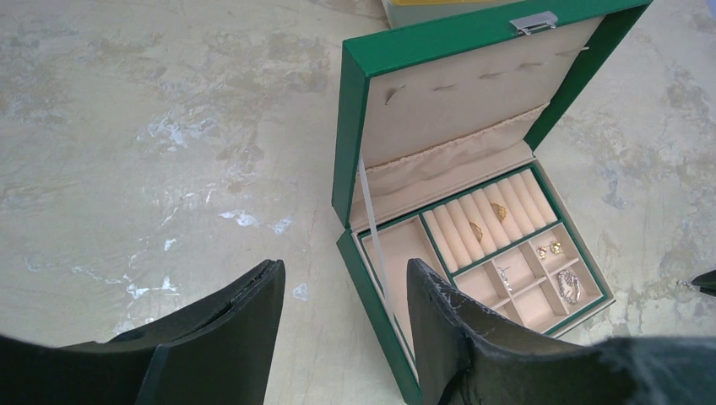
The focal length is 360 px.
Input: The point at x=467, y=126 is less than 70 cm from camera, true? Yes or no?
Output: Yes.
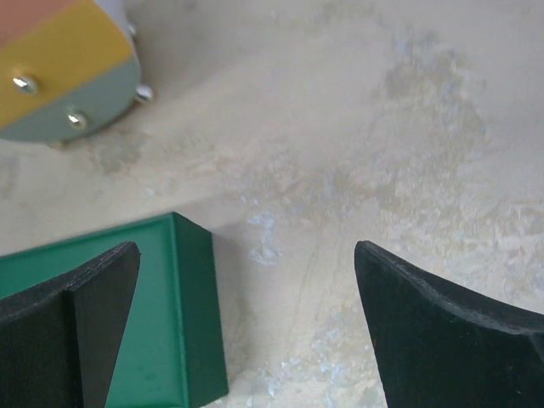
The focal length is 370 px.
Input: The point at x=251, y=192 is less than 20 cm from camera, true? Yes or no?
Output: No.
